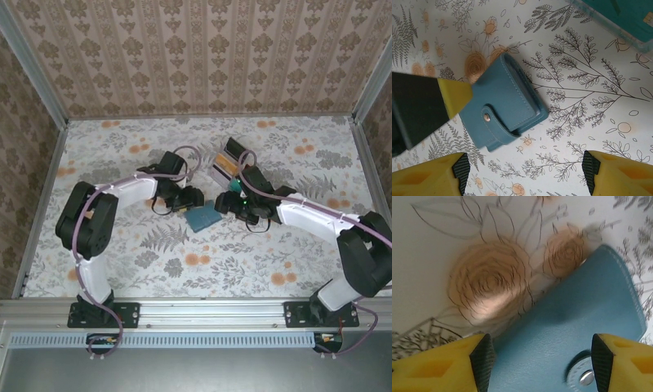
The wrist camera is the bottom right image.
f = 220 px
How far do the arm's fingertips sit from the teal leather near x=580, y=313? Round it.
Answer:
The fingertips are 1 inch from the teal leather near x=580, y=313.
